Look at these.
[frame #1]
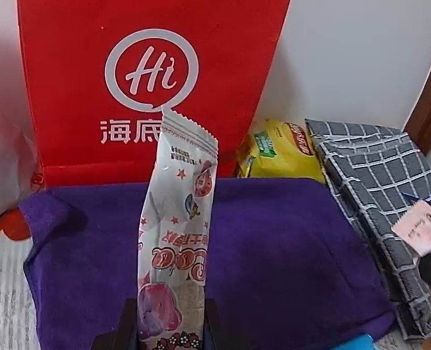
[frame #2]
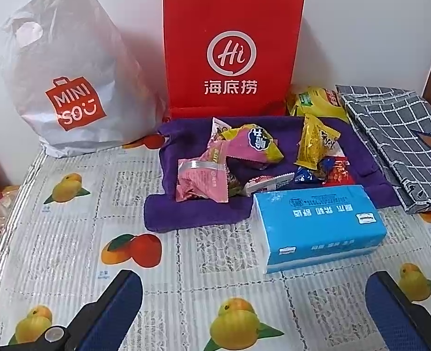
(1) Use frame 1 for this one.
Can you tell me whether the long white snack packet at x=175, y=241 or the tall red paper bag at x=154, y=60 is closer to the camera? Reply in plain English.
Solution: It's the long white snack packet.
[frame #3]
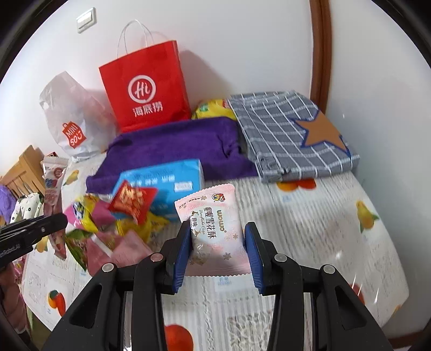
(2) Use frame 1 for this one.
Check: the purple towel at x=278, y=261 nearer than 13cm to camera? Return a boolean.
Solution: false
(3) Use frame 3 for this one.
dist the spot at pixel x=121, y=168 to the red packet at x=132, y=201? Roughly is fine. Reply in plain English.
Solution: About 22cm.
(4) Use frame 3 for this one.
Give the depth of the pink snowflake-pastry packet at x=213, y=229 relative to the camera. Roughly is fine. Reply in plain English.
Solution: Estimated at 11cm.
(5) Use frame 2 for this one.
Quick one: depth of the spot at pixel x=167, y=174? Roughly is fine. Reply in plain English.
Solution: Roughly 41cm from the viewpoint.
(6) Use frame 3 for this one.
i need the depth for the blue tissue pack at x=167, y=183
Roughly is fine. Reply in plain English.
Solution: Close to 24cm.
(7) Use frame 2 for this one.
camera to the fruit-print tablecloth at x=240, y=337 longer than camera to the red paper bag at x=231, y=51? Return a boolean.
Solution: false
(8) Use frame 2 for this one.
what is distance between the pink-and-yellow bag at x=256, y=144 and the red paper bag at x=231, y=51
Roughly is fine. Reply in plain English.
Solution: Around 17cm, point to point.
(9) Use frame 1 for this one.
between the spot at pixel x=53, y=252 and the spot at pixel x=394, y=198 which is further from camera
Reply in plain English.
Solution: The spot at pixel x=394, y=198.
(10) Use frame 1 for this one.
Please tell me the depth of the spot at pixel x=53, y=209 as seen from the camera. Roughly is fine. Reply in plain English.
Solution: It's roughly 27cm from the lens.
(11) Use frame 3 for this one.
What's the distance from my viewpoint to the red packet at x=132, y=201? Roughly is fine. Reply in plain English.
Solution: Estimated at 19cm.
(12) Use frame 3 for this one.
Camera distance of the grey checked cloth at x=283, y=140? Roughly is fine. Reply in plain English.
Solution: Estimated at 35cm.
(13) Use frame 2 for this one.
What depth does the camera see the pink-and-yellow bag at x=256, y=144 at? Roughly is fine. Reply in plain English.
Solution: Approximately 42cm.
